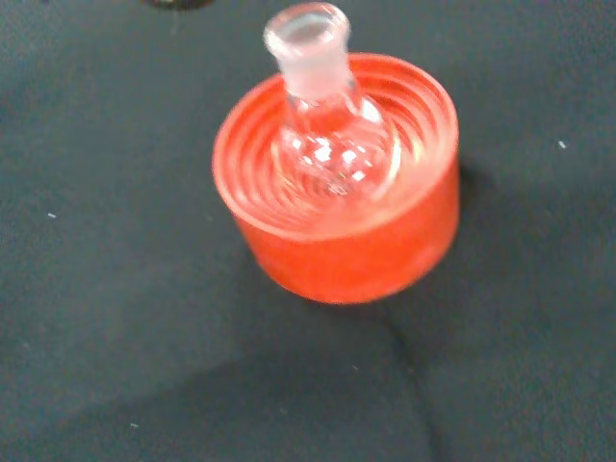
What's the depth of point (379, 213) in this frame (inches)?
8.3in.

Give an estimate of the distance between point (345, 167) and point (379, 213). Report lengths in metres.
0.022m.

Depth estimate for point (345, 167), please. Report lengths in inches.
8.6in.

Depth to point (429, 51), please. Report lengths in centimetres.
31.5cm.

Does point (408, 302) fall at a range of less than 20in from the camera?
Yes.

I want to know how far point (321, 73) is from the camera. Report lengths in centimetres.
19.5cm.

